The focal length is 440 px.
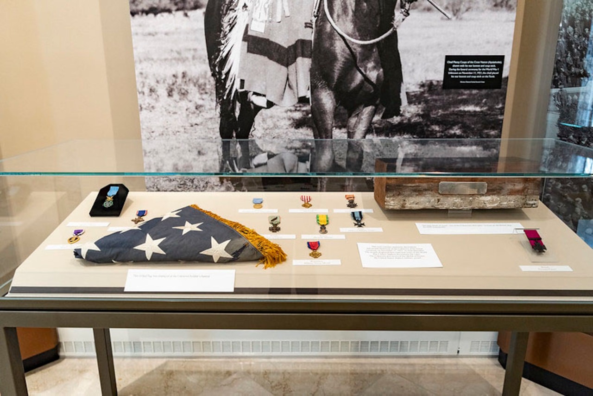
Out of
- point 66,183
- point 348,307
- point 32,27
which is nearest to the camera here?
point 348,307

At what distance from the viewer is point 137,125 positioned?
2275 mm

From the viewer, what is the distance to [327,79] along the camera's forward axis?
2.16 meters

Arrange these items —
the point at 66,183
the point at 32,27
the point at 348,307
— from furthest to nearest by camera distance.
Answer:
the point at 32,27 > the point at 66,183 > the point at 348,307

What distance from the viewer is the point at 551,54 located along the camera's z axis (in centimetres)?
214

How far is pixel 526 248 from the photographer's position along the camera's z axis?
4.59 feet

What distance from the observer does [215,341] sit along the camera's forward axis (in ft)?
7.98

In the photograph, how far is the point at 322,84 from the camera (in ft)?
7.09

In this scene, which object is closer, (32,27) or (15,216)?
(15,216)

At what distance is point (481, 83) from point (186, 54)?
4.74 feet

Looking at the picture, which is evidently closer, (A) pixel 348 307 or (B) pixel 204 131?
(A) pixel 348 307

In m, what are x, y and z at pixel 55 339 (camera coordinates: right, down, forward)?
(-1.31, 0.77, 2.40)

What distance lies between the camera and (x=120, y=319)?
1319mm

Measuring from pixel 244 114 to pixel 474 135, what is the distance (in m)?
1.17

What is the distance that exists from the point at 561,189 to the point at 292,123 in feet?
4.06

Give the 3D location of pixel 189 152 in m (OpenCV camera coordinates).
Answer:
(-0.37, -0.16, 1.51)

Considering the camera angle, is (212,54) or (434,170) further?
(212,54)

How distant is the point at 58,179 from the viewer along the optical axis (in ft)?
5.14

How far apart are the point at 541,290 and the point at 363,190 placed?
0.72 metres

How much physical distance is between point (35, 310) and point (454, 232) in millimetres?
1350

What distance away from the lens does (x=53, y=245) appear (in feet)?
4.80

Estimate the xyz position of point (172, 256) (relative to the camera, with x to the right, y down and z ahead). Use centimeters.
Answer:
(-38, 18, 136)

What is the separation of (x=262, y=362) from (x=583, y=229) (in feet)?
5.54
